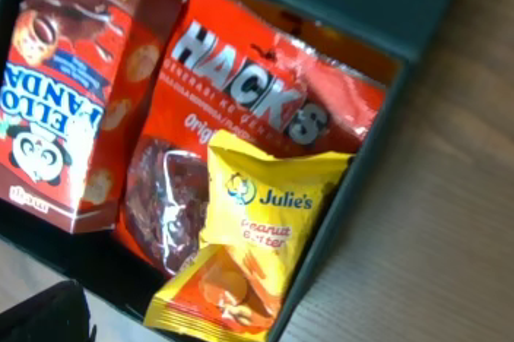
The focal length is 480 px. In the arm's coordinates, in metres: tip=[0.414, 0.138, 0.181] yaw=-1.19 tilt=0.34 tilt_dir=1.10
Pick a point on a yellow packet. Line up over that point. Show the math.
Yellow packet: pixel (216, 304)
Where the gripper would land: (386, 147)
Gap right in the picture: about -0.072 m
Gap up in the picture: about -0.067 m
Picture right, in the arm's axes = (cos(yaw), sin(yaw)) = (cos(-1.19), sin(-1.19)) = (0.372, -0.928)
Picture up, in the arm's axes = (-sin(yaw), cos(yaw)) = (0.928, 0.372)
Move = gap right * picture right + gap up * picture up = -0.072 * (0.372, -0.928) + (-0.067) * (0.928, 0.372) = (-0.089, 0.042) m
Target = tip + move = (0.414, 0.138) + (-0.089, 0.042) = (0.325, 0.180) m
Length of the move = sqrt((-0.089)^2 + 0.042^2) = 0.098 m
Lined up to begin with (within 0.02 m)? 0.098 >= 0.02, so no
